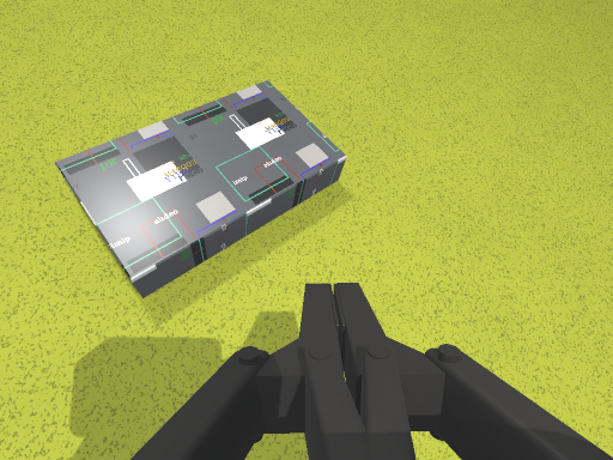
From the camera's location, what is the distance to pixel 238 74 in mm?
289

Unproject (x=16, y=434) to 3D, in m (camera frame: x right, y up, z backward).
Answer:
(-0.122, -0.086, -0.150)

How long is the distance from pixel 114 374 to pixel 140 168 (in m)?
0.106

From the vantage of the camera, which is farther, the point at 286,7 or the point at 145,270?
the point at 286,7

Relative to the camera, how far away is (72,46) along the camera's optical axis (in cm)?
27.5

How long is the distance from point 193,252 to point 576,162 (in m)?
0.317

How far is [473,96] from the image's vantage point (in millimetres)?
325

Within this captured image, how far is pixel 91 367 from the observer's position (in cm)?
16.7

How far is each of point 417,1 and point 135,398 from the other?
0.457 m

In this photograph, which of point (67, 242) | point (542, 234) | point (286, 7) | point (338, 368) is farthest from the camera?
point (286, 7)

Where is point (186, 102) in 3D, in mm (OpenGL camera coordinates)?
(-89, 94, -264)

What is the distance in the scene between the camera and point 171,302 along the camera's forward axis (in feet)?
0.616

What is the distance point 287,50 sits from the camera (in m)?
0.316

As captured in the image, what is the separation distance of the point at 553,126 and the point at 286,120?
25.3 centimetres

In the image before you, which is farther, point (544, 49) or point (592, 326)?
point (544, 49)

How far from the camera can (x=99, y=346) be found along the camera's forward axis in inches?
6.75

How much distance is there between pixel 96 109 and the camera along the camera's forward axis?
246 millimetres
